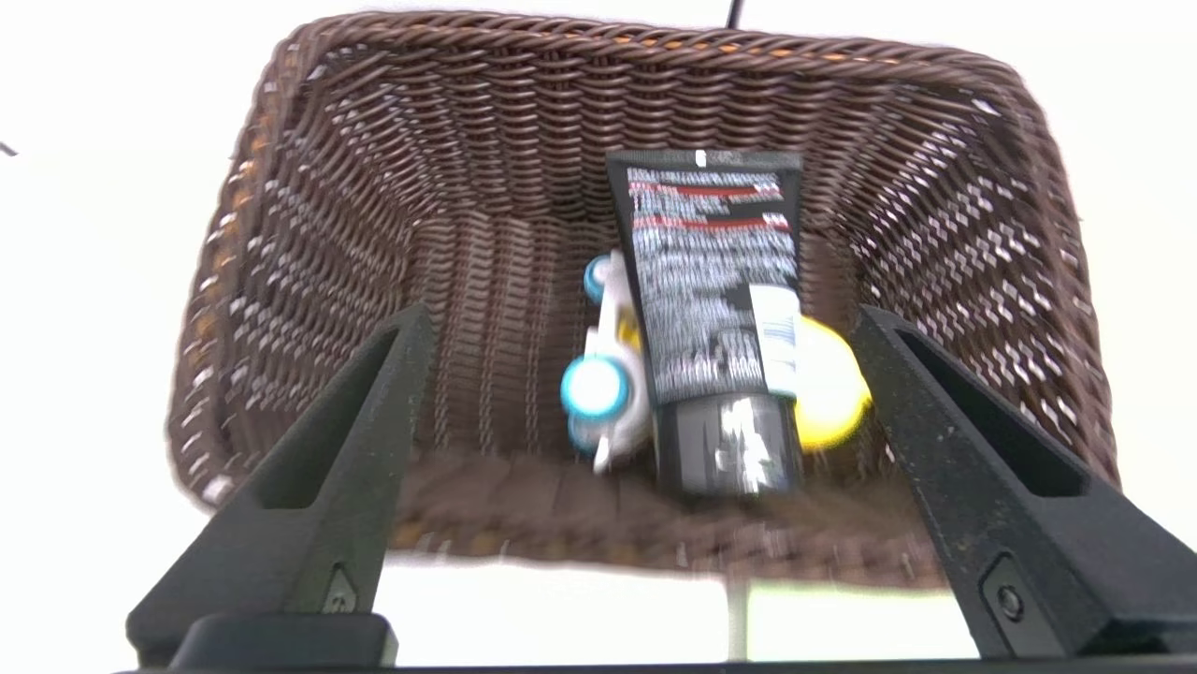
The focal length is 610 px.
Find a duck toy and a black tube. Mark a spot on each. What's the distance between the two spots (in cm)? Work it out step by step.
Duck toy: at (612, 392), depth ≈ 22.1 cm
Black tube: at (714, 308), depth ≈ 20.5 cm
Offset in the image plane ≈ 4.6 cm
Depth offset = 22.1 - 20.5 = 1.6 cm
Straight-line distance = √(offset in the image plane² + depth offset²) = √(4.6² + 1.6²) = 4.9 cm
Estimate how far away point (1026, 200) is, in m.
0.217
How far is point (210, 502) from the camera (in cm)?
17.8
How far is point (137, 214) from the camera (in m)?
0.338
